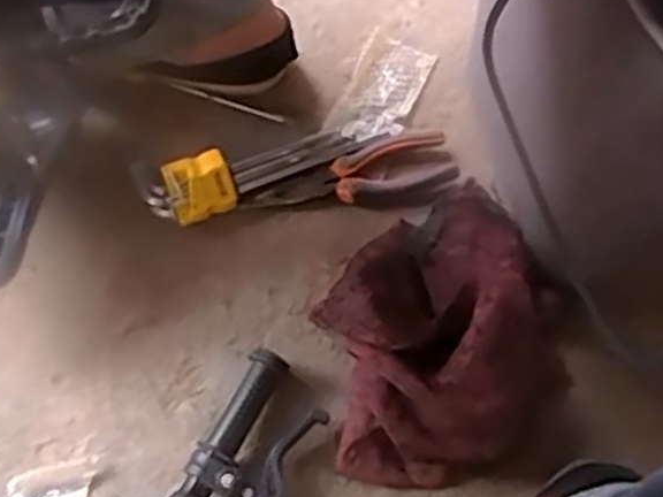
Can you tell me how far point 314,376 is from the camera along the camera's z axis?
0.681 metres

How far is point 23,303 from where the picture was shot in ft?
2.271

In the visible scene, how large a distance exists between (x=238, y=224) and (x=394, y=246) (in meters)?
0.138

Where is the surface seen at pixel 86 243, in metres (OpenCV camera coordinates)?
(-0.207, -0.005, 0.717)

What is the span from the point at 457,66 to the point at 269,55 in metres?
0.176

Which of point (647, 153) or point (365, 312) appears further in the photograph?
point (365, 312)

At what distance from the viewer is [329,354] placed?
0.691m

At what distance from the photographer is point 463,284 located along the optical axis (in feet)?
2.145

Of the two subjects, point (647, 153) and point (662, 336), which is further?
point (662, 336)

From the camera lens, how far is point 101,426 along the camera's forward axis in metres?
0.668

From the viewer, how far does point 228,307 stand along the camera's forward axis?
2.325 ft

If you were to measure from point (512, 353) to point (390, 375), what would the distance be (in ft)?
0.291

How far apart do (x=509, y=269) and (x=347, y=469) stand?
0.637ft

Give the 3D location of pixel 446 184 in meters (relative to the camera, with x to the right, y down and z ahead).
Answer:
(0.098, -0.055, 0.732)

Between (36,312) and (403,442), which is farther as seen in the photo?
(36,312)

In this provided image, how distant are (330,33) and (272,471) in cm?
40.1

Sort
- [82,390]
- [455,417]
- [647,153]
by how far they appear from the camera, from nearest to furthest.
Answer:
[647,153], [455,417], [82,390]

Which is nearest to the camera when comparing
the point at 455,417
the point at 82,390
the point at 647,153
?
the point at 647,153

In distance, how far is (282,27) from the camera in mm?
718

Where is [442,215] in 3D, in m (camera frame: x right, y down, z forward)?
(0.086, -0.026, 0.667)

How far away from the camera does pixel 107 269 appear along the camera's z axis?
0.714 metres

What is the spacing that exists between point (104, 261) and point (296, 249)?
162mm

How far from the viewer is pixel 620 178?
0.503 meters
